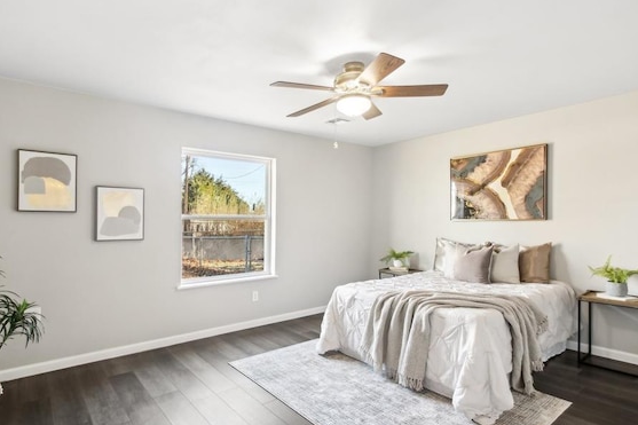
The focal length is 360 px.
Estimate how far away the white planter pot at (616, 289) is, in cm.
323.2
